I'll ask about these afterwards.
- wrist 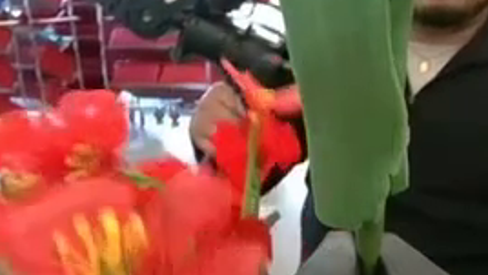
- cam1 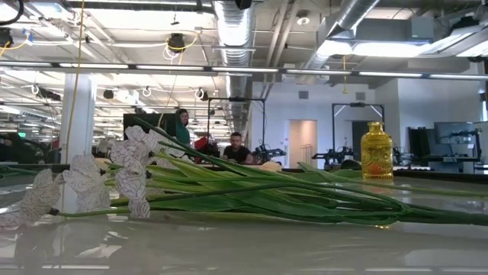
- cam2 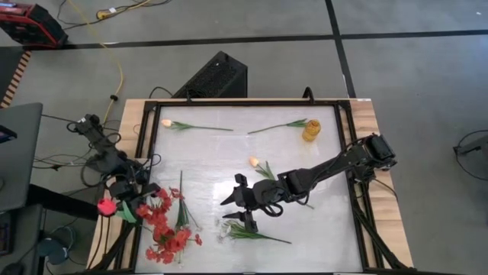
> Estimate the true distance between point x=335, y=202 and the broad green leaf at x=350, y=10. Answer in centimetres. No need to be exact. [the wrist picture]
3
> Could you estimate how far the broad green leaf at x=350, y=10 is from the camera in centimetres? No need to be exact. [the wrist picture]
8
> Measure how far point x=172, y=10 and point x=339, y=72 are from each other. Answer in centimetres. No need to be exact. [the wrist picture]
65
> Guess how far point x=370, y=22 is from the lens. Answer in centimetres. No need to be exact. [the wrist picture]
8
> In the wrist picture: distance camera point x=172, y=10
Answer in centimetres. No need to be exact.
71
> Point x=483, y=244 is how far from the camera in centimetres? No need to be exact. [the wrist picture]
77
